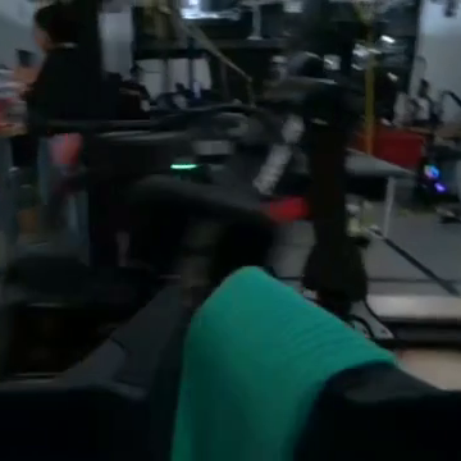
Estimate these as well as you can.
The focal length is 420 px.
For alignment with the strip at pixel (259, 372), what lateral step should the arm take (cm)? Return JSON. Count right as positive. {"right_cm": 0.6}
